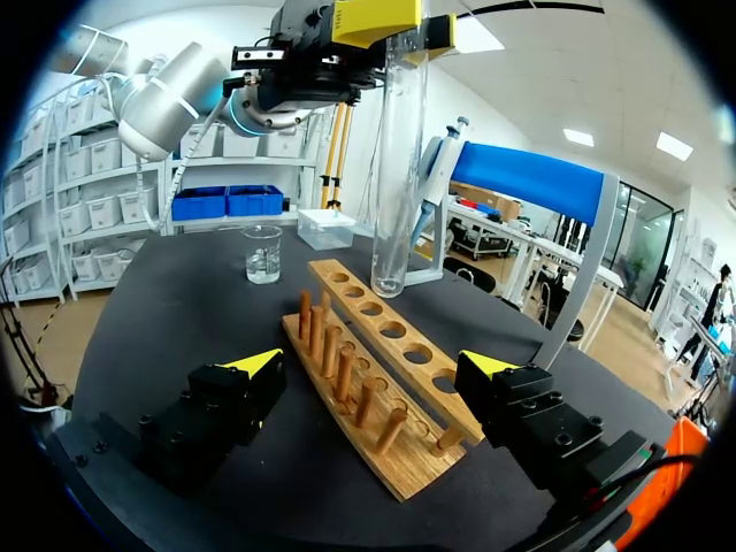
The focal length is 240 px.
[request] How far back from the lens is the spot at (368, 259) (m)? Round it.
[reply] 0.54 m
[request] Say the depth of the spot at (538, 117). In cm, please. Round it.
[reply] 285 cm
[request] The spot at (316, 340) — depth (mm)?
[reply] 221 mm
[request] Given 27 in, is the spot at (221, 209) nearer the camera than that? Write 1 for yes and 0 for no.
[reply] 0
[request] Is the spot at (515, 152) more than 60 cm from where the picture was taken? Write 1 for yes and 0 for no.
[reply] 0
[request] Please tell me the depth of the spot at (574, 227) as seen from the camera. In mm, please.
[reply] 2153 mm
